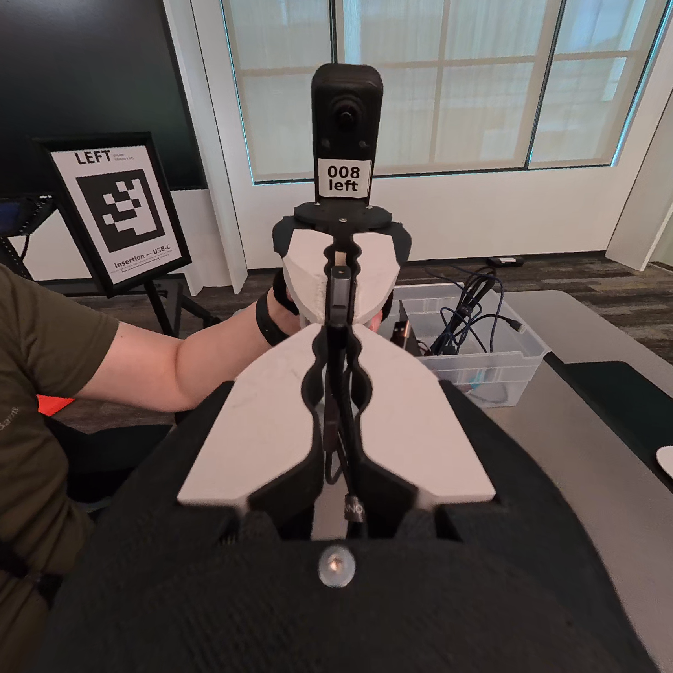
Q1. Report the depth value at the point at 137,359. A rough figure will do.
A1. around 39 cm

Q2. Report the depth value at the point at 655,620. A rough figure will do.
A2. around 24 cm

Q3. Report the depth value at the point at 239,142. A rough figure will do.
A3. around 248 cm

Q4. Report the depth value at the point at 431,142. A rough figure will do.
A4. around 257 cm

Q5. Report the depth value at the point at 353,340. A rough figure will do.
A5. around 12 cm

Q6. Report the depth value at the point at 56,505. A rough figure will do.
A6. around 36 cm

